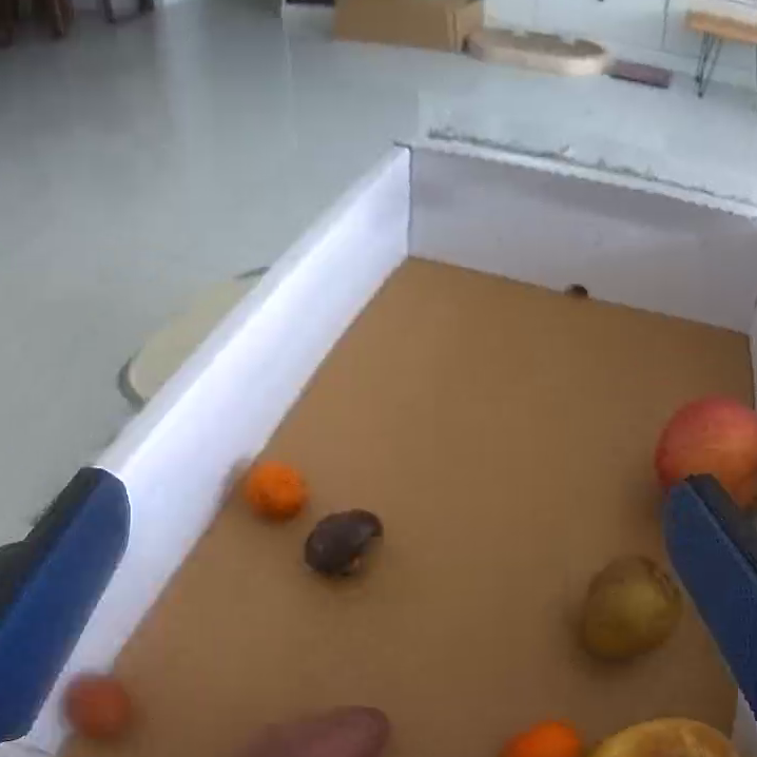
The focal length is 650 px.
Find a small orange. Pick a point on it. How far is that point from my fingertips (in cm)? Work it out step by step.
Where the fingertips would meet: at (391, 460), depth ≈ 13.1 cm
Small orange: at (275, 491), depth ≈ 33.3 cm
Forward = object depth − fingertip depth = 33.3 − 13.1 = 20.2 cm
Right of the fingertips ≈ -6.2 cm
Down from the fingertips ≈ 7.3 cm
Straight-line distance = √(forward² + right² + down²) = √(20.2² + (-6.2)² + 7.3²) = 22.4 cm
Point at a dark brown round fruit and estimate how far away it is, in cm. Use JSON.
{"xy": [344, 542], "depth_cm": 30.2}
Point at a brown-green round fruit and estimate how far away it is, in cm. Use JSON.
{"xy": [631, 607], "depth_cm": 25.3}
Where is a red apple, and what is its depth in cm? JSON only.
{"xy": [715, 449], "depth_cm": 29.9}
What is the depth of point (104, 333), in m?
1.32
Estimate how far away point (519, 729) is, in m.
0.24
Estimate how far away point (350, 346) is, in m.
0.45
